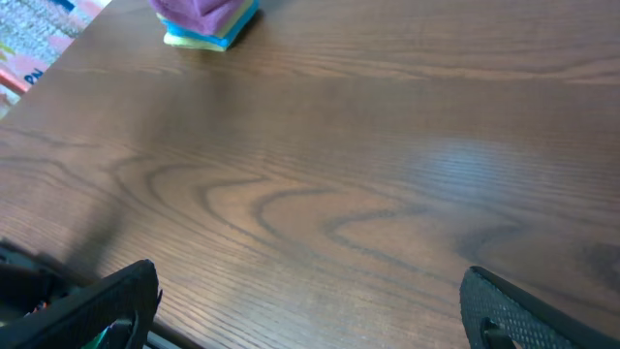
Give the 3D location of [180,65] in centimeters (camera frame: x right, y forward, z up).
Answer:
(-24.9, 61.6, 21.2)

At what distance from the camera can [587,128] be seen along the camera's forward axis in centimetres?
30.9

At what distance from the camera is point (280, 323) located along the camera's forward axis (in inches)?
12.25

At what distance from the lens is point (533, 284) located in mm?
261

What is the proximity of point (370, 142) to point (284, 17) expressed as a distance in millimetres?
343

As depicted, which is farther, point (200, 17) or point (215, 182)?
point (200, 17)

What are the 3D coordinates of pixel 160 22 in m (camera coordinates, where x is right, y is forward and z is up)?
(-0.350, 0.744, 0.358)

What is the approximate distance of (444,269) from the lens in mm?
288

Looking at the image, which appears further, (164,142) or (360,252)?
(164,142)

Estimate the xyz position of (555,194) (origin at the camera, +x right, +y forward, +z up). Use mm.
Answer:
(231, 289, -20)

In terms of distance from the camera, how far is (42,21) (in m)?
1.022

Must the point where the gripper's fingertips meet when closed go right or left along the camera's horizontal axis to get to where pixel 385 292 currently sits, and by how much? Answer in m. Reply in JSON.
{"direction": "right", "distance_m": 0.074}

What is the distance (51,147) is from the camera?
2.028 ft

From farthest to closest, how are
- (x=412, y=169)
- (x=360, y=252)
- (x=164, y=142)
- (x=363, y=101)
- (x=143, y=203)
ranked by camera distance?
(x=164, y=142) > (x=143, y=203) > (x=363, y=101) > (x=412, y=169) > (x=360, y=252)

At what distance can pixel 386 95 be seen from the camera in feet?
1.350

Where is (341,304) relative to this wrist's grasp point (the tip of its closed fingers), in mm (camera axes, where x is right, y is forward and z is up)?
(33, 207, -92)

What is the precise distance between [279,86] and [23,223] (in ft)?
1.603

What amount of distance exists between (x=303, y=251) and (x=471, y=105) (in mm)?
256

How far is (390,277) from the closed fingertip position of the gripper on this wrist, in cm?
22.9

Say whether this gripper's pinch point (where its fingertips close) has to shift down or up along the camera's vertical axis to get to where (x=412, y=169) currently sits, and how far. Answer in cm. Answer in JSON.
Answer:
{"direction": "up", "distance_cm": 3.9}

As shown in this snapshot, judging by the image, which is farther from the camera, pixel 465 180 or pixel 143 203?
pixel 143 203

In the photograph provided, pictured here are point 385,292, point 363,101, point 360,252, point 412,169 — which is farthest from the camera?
point 363,101

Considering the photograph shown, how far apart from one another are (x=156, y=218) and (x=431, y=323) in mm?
363

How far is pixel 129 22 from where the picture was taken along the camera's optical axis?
2.634ft

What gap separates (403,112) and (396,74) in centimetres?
6.9

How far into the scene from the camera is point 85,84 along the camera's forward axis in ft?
2.322

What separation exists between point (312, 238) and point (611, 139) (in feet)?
1.008
